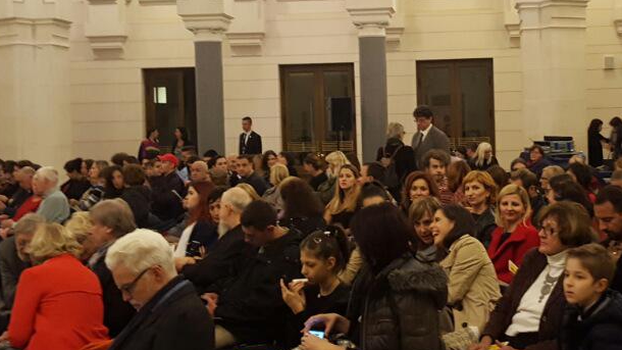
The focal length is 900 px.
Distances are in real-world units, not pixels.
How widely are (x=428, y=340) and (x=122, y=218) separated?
97.3 inches

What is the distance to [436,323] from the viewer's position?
315cm

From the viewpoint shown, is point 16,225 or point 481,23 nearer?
point 16,225

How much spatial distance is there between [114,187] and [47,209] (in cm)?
78

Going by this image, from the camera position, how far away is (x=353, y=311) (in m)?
3.47

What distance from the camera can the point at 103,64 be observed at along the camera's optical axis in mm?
16688

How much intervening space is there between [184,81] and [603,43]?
7.48m

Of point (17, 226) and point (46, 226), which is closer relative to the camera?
point (46, 226)

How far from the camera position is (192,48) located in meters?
16.5

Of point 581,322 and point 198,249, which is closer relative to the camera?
point 581,322

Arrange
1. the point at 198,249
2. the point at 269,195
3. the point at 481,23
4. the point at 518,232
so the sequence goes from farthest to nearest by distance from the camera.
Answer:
the point at 481,23
the point at 269,195
the point at 198,249
the point at 518,232

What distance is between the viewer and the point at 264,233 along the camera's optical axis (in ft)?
14.9

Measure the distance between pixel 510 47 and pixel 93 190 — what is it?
9.26 m

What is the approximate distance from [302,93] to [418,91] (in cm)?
208

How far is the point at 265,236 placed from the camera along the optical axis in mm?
4558

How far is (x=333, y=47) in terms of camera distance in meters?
16.0

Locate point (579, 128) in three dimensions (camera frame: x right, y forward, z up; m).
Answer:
(3.70, 12.14, 0.63)

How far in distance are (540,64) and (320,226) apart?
8.07 meters

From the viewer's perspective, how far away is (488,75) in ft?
51.5

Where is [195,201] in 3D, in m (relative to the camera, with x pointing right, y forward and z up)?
(-0.78, 6.36, -0.17)

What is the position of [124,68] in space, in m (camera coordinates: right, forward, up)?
(-3.29, 16.61, 1.91)

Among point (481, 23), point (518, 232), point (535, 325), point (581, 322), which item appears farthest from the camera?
point (481, 23)

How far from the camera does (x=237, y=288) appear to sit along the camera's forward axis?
15.3 feet
